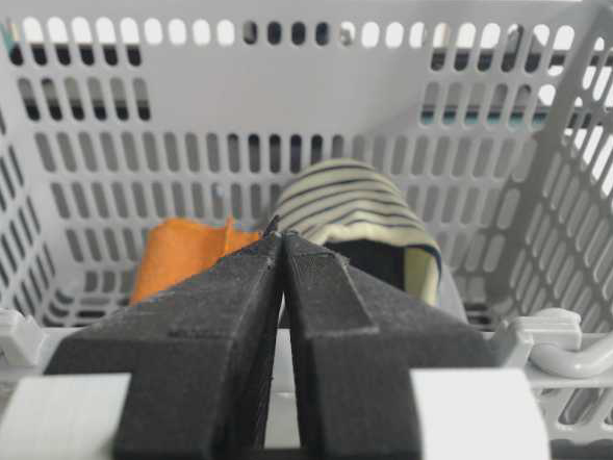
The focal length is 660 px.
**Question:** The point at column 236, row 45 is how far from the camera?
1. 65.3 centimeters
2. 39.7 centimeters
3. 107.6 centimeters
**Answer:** 2

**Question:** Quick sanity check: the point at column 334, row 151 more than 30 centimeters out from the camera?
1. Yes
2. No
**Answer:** 1

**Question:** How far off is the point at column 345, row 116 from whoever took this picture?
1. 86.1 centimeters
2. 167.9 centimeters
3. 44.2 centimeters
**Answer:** 3

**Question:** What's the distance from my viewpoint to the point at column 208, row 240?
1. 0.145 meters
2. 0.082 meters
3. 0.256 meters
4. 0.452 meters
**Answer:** 4

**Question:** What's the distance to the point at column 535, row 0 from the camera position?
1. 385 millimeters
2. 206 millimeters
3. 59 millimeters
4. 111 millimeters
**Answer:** 1

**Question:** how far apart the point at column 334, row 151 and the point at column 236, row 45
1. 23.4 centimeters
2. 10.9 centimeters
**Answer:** 2

